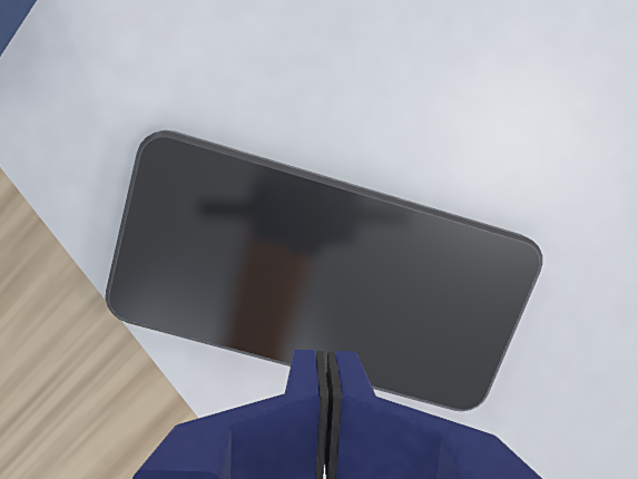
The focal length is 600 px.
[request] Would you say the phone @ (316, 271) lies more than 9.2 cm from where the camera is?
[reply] yes
